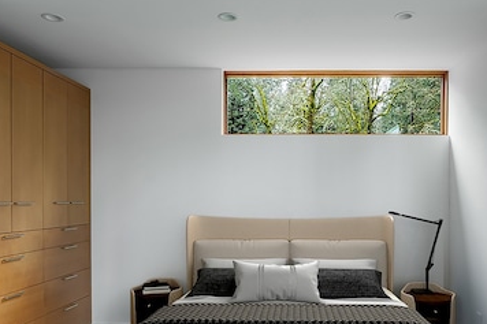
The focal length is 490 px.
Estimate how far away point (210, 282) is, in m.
3.758
